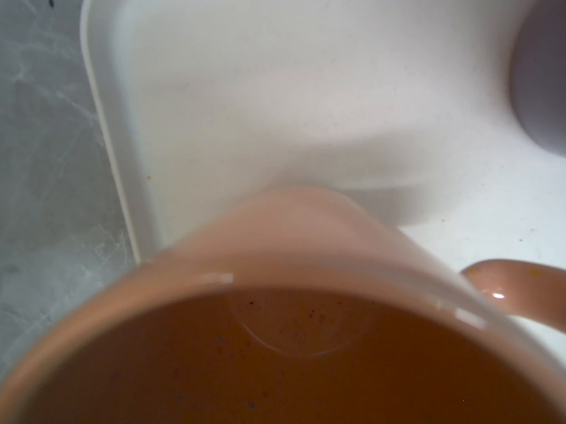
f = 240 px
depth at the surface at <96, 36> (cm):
11.2
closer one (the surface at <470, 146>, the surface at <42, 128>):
surface at <470, 146>
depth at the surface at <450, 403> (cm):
7.6
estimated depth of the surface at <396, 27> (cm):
9.7
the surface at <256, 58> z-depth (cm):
10.9
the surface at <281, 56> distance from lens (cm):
10.7
